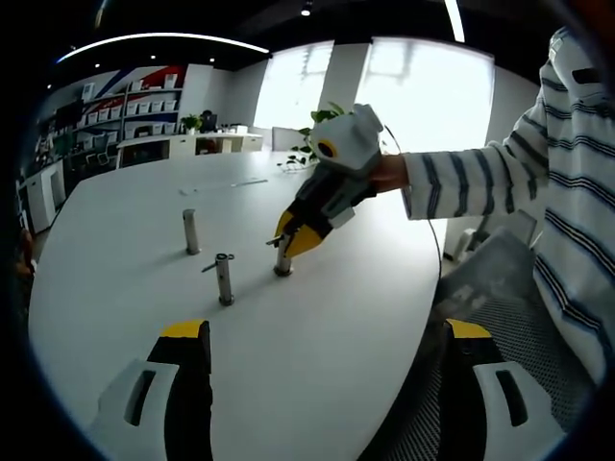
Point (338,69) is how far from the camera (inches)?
89.8 inches, roughly.

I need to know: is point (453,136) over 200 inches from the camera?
no

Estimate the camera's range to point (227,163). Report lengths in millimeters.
It's about 792 millimeters away.

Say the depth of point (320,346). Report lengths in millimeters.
About 186 millimeters.

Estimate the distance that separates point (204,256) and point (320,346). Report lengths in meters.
I get 0.203 meters.

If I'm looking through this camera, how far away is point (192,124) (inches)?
Roughly 90.4 inches from the viewpoint.

